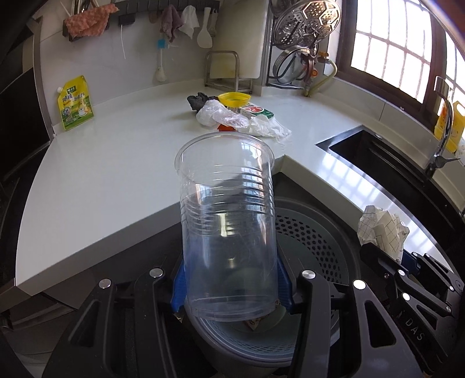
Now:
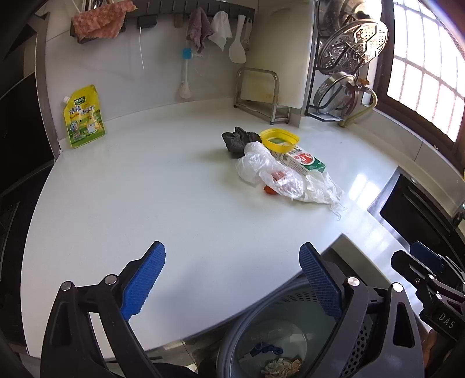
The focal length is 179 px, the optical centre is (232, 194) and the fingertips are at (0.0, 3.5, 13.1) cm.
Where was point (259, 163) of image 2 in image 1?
[213, 110]
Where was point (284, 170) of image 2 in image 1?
[232, 113]
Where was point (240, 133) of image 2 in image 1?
[202, 96]
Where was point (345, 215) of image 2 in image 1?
[290, 145]
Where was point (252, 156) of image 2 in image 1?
[208, 107]
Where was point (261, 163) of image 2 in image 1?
[214, 110]
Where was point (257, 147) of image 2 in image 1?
[213, 102]
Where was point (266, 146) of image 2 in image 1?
[223, 103]
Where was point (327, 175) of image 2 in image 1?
[273, 118]
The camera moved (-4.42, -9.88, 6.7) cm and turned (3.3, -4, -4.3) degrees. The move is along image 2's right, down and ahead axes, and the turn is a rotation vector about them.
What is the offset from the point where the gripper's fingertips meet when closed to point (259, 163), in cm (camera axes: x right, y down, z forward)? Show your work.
In image 1: (213, 110)
Lens distortion: too large to triangulate
Estimated depth ≈ 26.2 cm
Right of the camera ≈ 4.0 cm
Down from the camera ≈ -4.7 cm
Offset = (right, down, depth) - fingertips = (4.0, -4.7, 26.2) - (0.0, 3.5, 13.1) = (4.0, -8.2, 13.1) cm
Between the fingers? no
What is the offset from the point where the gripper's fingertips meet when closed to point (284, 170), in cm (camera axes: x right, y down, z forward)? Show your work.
In image 1: (232, 113)
Lens distortion: too large to triangulate
Estimated depth ≈ 26.0 cm
Right of the camera ≈ 7.8 cm
Down from the camera ≈ -3.6 cm
Offset = (right, down, depth) - fingertips = (7.8, -3.6, 26.0) - (0.0, 3.5, 13.1) = (7.8, -7.1, 12.9) cm
Between the fingers? no
